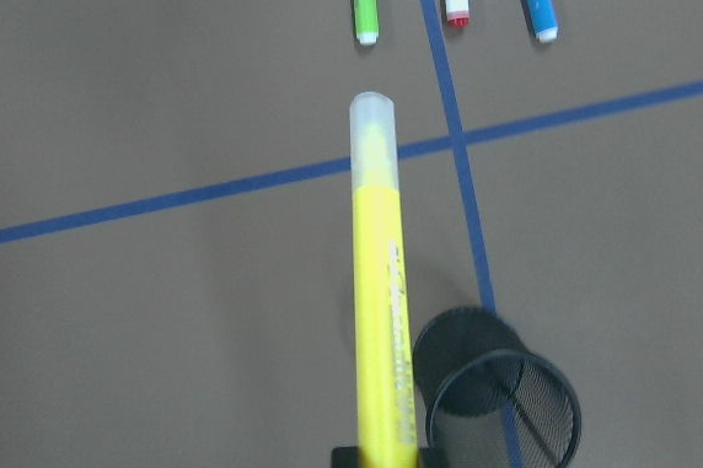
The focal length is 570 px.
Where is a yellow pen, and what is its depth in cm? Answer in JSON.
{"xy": [386, 393], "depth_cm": 15.5}
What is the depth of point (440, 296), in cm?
42.2
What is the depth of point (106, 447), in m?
0.43
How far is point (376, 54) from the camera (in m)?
0.41
